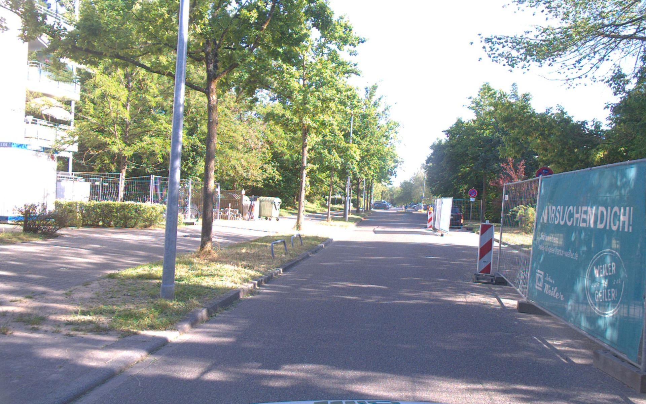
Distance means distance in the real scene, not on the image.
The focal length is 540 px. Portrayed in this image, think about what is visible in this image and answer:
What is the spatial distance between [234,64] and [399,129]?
199 feet

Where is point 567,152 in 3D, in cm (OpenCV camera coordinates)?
(775, -142, 1763)

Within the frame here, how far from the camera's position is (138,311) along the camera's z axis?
22.2 feet

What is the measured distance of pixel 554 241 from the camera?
24.3ft

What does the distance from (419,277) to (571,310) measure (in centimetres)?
499

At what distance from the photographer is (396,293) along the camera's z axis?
374 inches

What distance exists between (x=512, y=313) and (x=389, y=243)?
13670 mm

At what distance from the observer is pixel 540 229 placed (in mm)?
8013

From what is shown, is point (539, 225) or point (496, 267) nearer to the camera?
point (539, 225)

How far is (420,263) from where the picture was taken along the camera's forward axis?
14.3m

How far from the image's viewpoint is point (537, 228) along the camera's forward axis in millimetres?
8355

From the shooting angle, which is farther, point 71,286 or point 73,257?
point 73,257

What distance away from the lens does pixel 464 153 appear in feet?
158

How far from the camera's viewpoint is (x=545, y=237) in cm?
783

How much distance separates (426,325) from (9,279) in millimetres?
6420

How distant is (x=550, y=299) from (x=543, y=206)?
4.71 ft

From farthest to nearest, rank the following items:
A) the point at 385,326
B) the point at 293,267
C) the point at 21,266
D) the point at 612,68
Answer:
the point at 612,68
the point at 293,267
the point at 21,266
the point at 385,326

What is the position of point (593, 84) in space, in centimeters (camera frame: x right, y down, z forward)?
(929, -382, 1904)

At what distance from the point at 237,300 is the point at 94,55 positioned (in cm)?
684

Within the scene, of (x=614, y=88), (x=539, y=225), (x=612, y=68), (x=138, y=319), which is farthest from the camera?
(x=612, y=68)

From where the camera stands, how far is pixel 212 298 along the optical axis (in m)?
7.99

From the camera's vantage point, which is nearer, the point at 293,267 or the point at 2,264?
the point at 2,264

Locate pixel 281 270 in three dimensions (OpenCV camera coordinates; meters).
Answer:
(-1.04, 1.50, 11.94)
